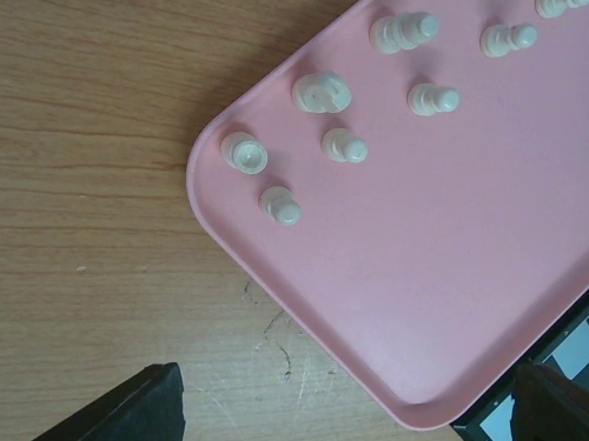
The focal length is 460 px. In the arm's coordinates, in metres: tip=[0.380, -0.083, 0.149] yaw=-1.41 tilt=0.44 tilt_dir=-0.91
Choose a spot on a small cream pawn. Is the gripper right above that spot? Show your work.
Small cream pawn: at (555, 0)
Spot straight below the gripper: (242, 241)
Offset right in the picture ≈ 0.162 m
Offset up in the picture ≈ 0.114 m
Picture right, in the arm's axes = (cos(yaw), sin(yaw)) = (cos(-1.41), sin(-1.41)) = (0.160, -0.987)
Picture up, in the arm's axes = (-sin(yaw), cos(yaw)) = (0.987, 0.160)
Move = offset right × picture right + offset up × picture up = 0.162 × (0.160, -0.987) + 0.114 × (0.987, 0.160) = (0.138, -0.142) m
Target = tip + move = (0.380, -0.083) + (0.138, -0.142) = (0.518, -0.225) m
Length of the move = √(0.138² + (-0.142)²) = 0.198 m
Lined up (within 0.02 m)? 0.198 ≥ 0.02, so no
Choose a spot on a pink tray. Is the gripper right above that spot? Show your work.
Pink tray: at (432, 256)
Spot straight below the gripper: (242, 241)
Offset right in the picture ≈ 0.103 m
Offset up in the picture ≈ -0.020 m
Picture right, in the arm's axes = (cos(yaw), sin(yaw)) = (cos(-1.41), sin(-1.41)) = (0.160, -0.987)
Picture up, in the arm's axes = (-sin(yaw), cos(yaw)) = (0.987, 0.160)
Move = offset right × picture right + offset up × picture up = 0.103 × (0.160, -0.987) + (-0.020) × (0.987, 0.160) = (-0.003, -0.105) m
Target = tip + move = (0.380, -0.083) + (-0.003, -0.105) = (0.377, -0.188) m
Length of the move = √((-0.003)² + (-0.105)²) = 0.105 m
Lined up (within 0.02 m)? 0.105 ≥ 0.02, so no
